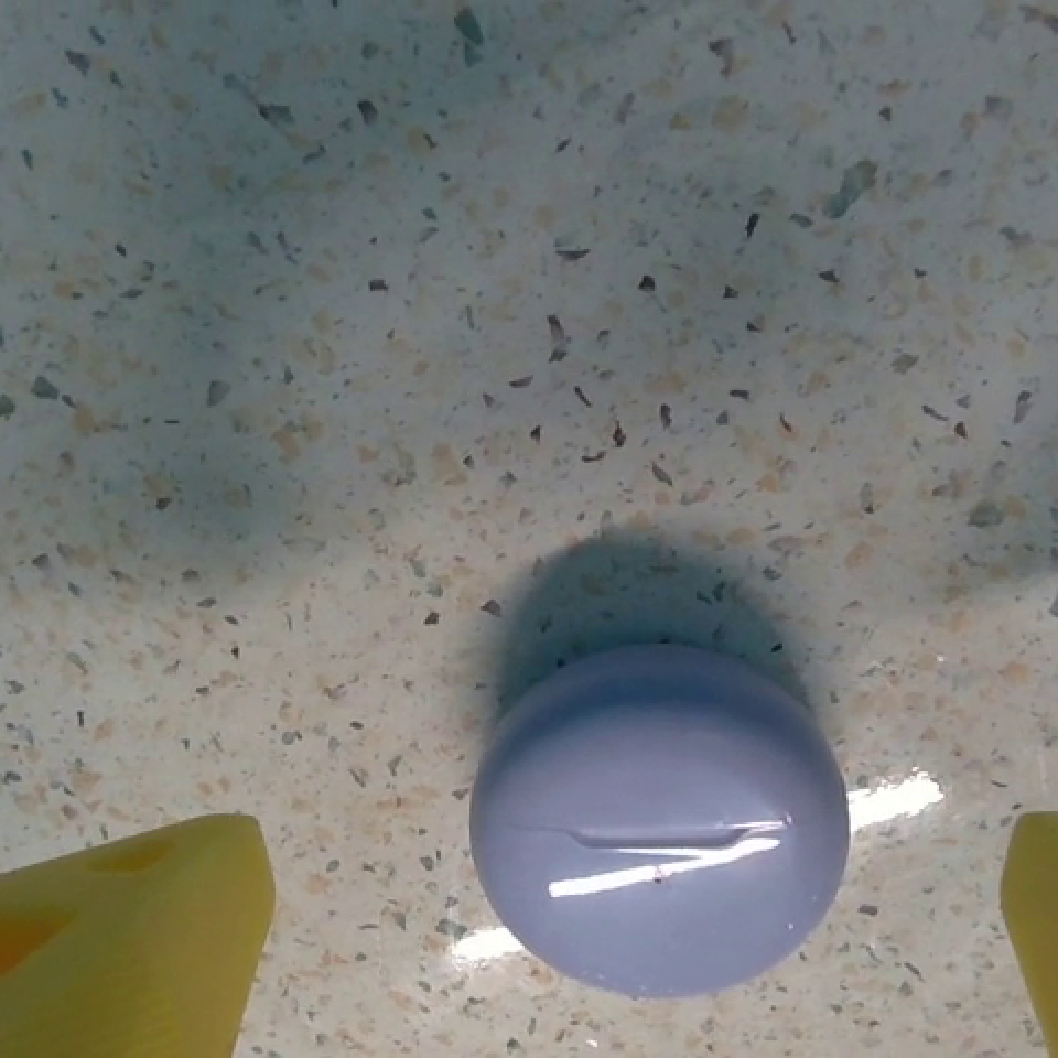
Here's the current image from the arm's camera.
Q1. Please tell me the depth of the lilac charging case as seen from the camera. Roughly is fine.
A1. 102 mm.

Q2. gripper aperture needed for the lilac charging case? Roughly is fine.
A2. 47 mm.

